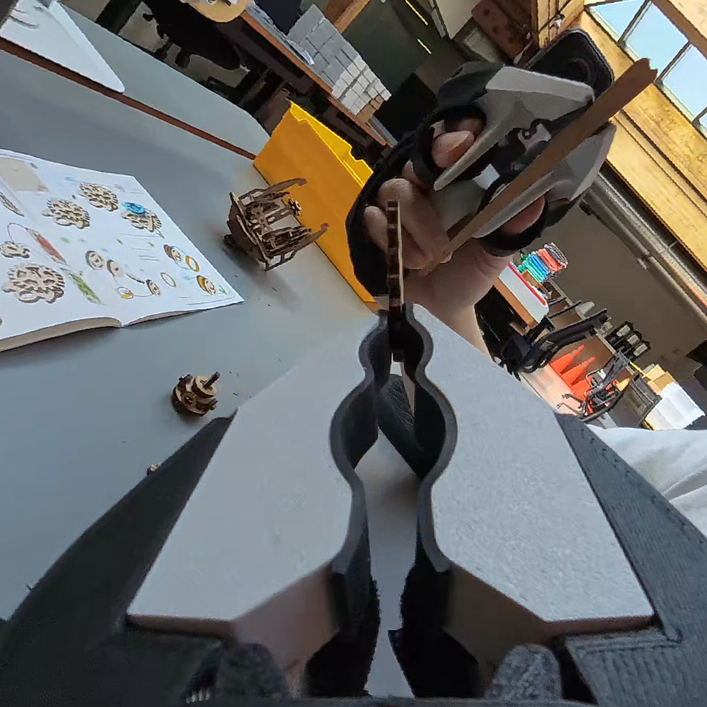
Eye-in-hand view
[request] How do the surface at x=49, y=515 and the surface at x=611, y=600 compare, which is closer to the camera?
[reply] the surface at x=611, y=600
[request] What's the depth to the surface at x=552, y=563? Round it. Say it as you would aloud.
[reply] three inches
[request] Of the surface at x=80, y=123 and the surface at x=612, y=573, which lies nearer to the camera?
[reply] the surface at x=612, y=573
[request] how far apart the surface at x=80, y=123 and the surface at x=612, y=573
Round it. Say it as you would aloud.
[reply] twenty-one inches
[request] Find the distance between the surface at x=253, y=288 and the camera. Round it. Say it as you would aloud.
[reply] twenty-one inches
